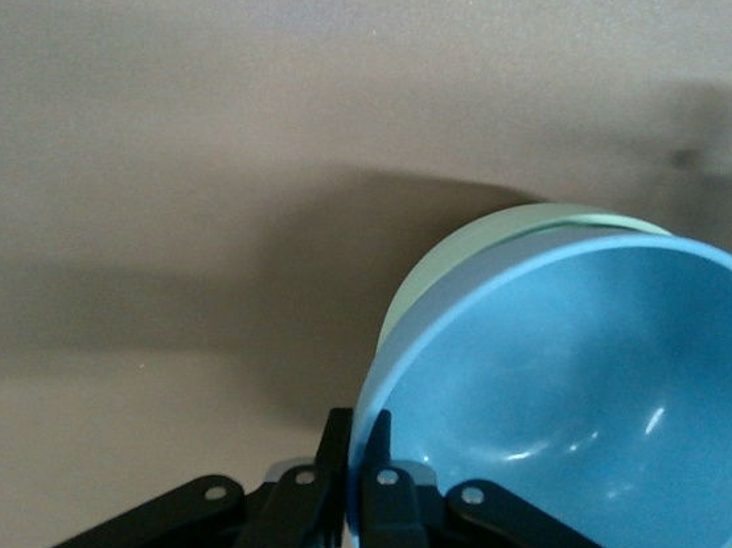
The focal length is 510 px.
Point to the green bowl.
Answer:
(494,238)

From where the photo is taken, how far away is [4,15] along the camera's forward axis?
15.8 cm

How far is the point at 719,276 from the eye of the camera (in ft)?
0.458

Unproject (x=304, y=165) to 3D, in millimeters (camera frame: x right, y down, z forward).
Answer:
(-23, -40, 190)

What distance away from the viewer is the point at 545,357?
0.606ft

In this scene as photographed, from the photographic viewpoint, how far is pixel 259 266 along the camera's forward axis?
208mm

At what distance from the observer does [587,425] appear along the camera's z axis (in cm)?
18.7

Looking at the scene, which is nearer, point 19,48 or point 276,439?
point 19,48

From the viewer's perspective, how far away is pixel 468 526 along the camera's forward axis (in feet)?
0.343

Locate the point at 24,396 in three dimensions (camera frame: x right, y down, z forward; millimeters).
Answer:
(-145, 52, 225)

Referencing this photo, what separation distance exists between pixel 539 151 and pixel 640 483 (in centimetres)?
12.7

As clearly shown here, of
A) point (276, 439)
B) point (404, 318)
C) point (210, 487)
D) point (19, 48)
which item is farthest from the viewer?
point (276, 439)

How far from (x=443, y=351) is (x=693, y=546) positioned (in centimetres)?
10.0

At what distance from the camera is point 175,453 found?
0.823ft

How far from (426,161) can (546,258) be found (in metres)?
0.089

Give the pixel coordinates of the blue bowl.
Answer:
[599, 391]

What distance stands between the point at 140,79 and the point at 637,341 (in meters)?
0.191

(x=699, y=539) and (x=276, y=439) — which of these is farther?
(x=276, y=439)

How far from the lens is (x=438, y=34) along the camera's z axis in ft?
0.568
